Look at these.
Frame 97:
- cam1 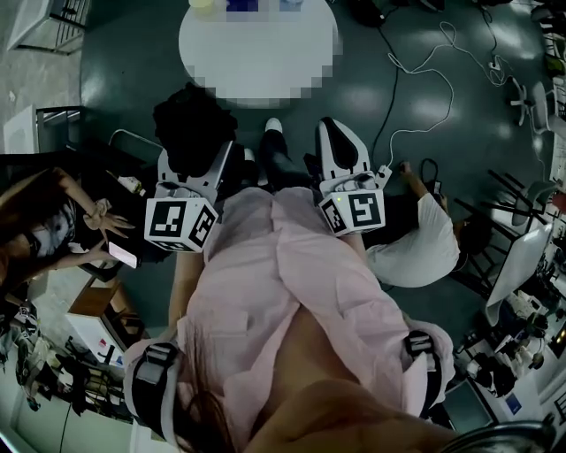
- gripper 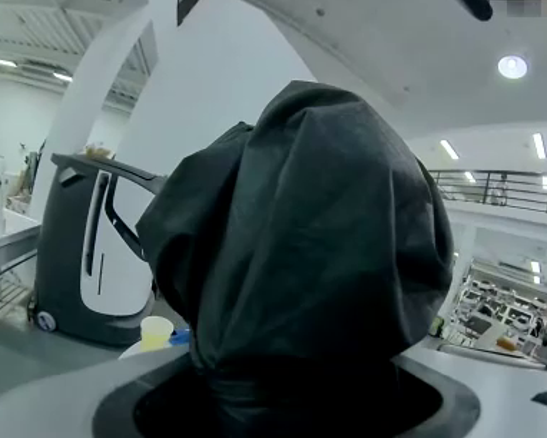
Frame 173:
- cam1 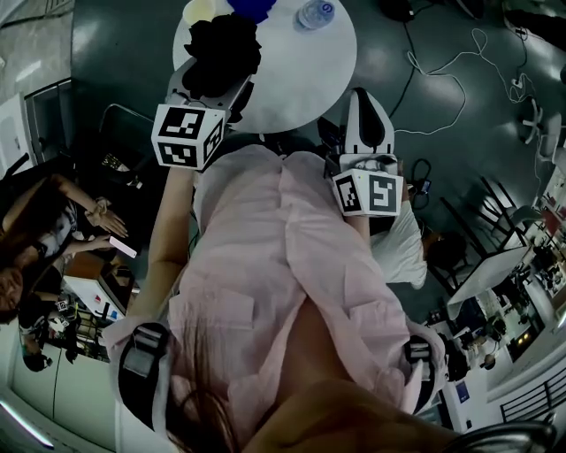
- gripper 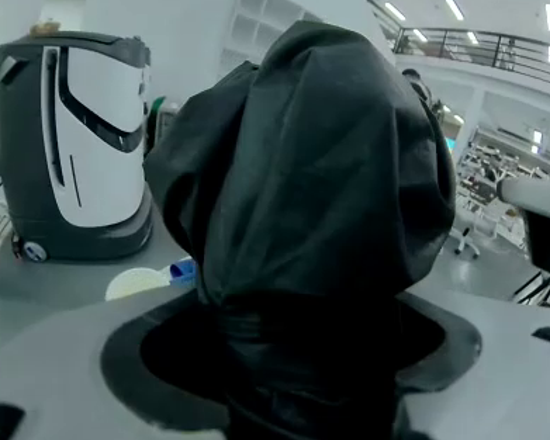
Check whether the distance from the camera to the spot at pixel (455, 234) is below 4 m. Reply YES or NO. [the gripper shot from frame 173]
YES
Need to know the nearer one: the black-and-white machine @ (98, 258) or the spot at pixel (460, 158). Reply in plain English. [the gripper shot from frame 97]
The black-and-white machine @ (98, 258) is closer.
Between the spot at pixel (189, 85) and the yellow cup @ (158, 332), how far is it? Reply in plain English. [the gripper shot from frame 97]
That's roughly 2.66 m.
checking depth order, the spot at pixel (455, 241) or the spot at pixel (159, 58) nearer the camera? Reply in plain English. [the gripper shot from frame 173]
Looks like the spot at pixel (159, 58).
